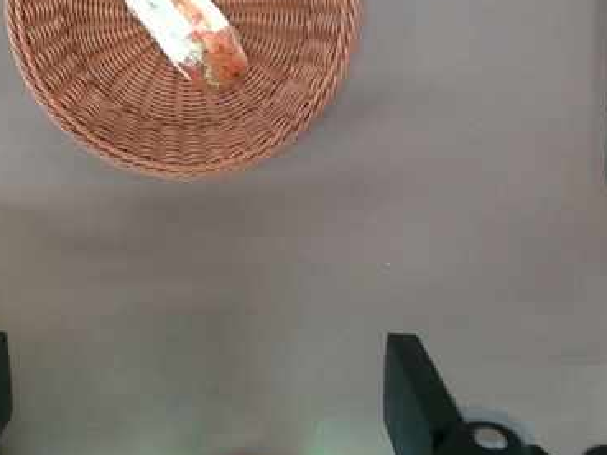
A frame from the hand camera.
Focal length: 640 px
Pushing it toward the image centre, which direction does the sandwich go: left or right?
Answer: Right.
Would shoving the basket seen at (40, 51) leftward bring it closer to the middle of the picture?
Answer: No.
